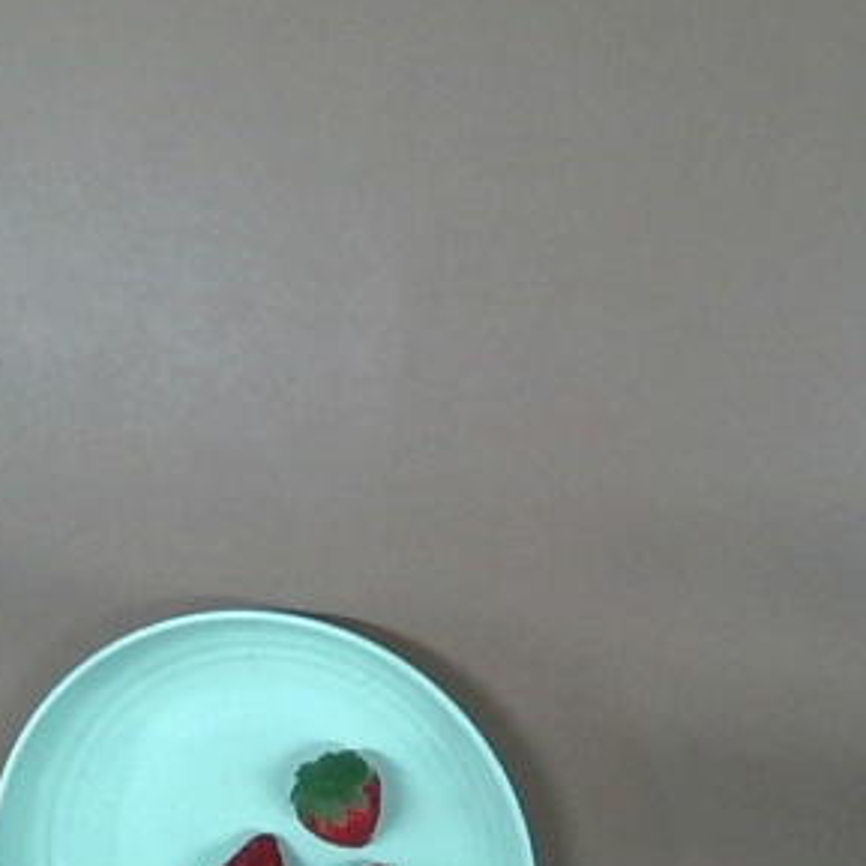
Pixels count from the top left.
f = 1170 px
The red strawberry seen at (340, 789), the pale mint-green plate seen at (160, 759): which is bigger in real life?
The pale mint-green plate.
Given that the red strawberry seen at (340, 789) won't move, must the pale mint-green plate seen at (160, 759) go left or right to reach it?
Right.
